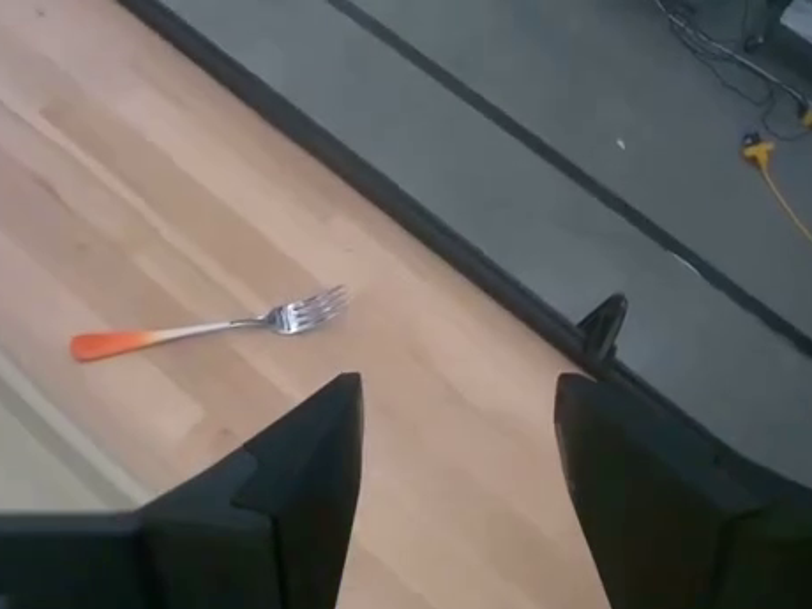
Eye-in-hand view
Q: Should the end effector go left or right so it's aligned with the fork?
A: Left.
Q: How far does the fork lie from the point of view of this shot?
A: 441 mm.
